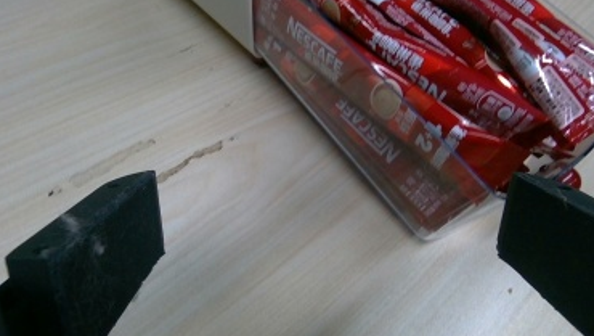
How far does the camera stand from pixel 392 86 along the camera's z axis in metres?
0.14

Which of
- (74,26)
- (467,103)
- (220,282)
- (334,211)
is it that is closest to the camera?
(467,103)

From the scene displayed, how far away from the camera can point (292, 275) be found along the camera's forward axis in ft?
0.53

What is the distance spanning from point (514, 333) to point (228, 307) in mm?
126

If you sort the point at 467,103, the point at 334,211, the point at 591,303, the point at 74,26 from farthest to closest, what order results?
the point at 74,26 > the point at 334,211 > the point at 467,103 > the point at 591,303

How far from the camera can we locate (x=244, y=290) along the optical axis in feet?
0.51

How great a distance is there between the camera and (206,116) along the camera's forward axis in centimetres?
20.5

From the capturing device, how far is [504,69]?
0.16 m

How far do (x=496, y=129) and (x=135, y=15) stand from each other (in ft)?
0.81

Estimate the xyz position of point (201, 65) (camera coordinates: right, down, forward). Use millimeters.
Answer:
(-63, -68, 227)

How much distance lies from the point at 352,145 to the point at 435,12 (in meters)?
0.08

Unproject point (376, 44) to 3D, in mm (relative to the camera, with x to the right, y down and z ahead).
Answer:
(33, -52, 144)

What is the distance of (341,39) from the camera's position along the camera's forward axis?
14.8cm

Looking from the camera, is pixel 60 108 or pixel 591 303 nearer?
pixel 591 303

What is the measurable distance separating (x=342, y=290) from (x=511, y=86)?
0.396ft

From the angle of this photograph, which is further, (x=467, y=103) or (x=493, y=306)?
(x=493, y=306)

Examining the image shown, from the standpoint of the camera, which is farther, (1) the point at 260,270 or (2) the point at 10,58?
(2) the point at 10,58

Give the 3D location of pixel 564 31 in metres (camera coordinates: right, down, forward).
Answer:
(0.135, -0.069, 0.172)

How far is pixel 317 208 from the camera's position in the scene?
0.18 meters

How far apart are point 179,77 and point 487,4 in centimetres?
18.0

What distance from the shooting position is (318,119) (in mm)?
188

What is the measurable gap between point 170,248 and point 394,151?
0.369ft

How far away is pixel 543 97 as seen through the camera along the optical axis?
0.486 feet
